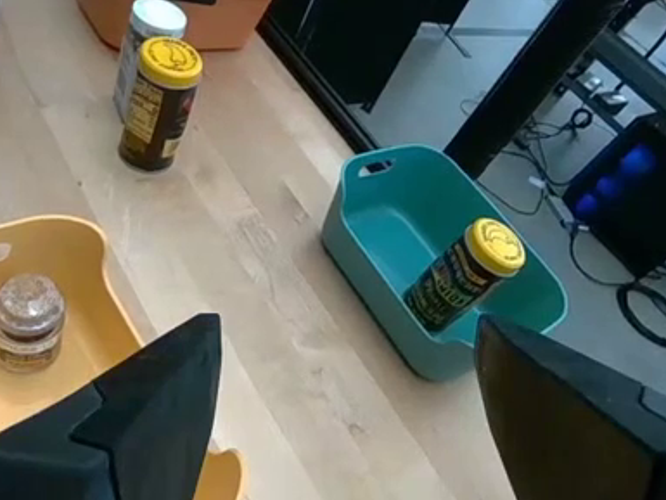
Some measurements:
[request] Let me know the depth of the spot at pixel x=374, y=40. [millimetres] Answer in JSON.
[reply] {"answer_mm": 1969}
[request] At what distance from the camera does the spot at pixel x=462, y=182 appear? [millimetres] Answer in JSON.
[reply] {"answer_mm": 540}
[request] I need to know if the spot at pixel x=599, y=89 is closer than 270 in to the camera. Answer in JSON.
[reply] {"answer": true}
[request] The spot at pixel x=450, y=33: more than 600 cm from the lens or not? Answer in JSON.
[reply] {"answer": false}
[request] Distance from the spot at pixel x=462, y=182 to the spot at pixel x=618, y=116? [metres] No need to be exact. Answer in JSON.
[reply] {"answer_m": 2.67}
